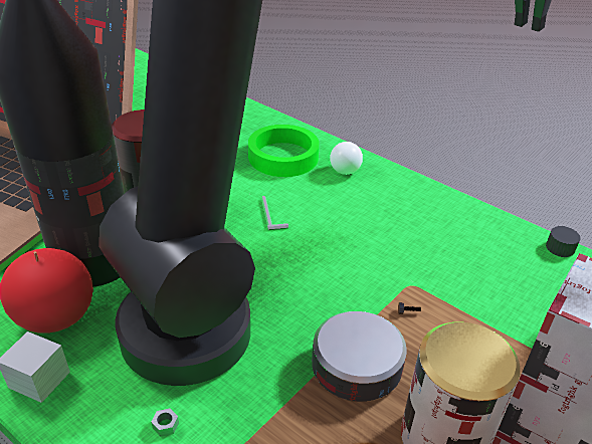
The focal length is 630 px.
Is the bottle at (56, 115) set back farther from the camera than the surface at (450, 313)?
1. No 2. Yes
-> 1. No
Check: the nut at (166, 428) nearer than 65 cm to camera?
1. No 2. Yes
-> 2. Yes
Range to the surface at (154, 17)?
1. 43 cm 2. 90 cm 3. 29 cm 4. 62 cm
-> 1. 43 cm
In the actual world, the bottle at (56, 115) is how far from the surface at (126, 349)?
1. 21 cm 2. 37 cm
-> 1. 21 cm
